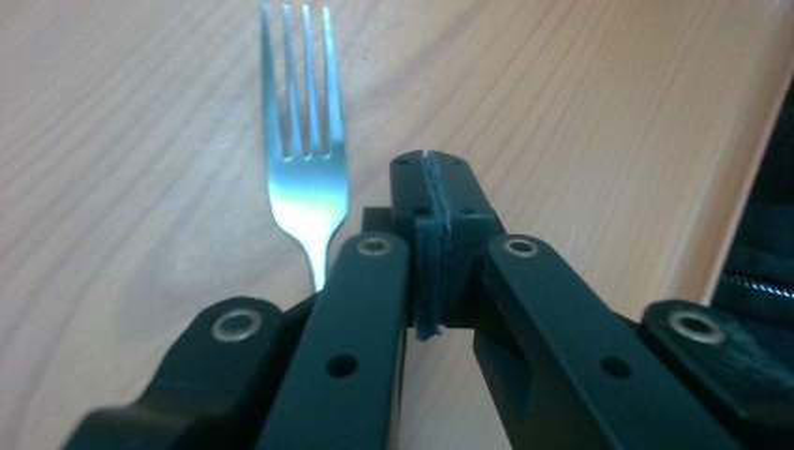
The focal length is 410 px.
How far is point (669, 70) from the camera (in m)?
0.168
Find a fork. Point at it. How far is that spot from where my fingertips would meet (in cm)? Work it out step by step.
Where the fingertips would meet: pixel (415, 207), depth: about 10.8 cm
Fork: pixel (308, 164), depth: about 12.5 cm
Forward = object depth - fingertip depth = 12.5 - 10.8 = 1.7 cm
Right of the fingertips: about -3.2 cm
Down from the fingertips: about -1.4 cm
Straight-line distance = sqrt(forward^2 + right^2 + down^2) = sqrt(1.7^2 + (-3.2)^2 + (-1.4)^2) = 3.9 cm
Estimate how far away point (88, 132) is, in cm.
11.2
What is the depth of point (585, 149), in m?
0.151
